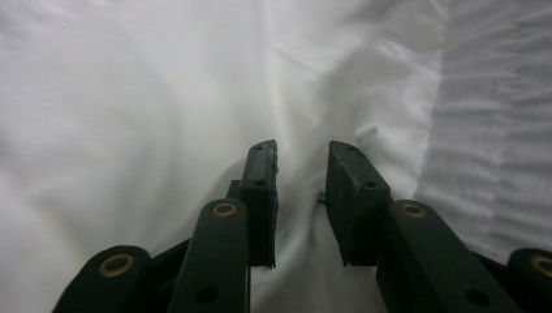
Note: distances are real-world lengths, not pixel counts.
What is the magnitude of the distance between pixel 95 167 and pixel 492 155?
0.676ft

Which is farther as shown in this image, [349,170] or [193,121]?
[193,121]

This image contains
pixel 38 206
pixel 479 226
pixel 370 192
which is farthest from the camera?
pixel 479 226

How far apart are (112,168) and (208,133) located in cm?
4.8

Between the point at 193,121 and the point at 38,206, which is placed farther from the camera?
the point at 193,121

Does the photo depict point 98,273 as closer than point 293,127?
Yes

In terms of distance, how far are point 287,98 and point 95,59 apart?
0.376ft

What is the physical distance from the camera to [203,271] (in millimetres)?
55

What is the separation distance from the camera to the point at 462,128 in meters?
0.166

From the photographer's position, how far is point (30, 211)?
10.7 cm

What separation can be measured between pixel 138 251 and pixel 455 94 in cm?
18.9

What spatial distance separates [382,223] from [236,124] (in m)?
0.102

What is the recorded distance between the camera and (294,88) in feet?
0.553

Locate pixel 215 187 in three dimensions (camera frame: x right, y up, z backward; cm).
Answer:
(-2.8, -1.4, -13.0)

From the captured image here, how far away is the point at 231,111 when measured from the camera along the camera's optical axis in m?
0.161

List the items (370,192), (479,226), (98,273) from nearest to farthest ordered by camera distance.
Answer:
(98,273)
(370,192)
(479,226)

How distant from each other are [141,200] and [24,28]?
0.446 ft

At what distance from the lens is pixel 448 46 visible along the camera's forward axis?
0.186 meters

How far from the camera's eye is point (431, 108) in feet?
0.562

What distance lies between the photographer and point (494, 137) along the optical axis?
0.163 m

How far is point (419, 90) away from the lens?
17.3 cm

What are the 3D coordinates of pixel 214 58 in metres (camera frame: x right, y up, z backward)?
(-0.038, 0.060, -0.173)

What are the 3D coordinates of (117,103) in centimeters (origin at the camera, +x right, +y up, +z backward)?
(-8.5, 2.8, -15.1)
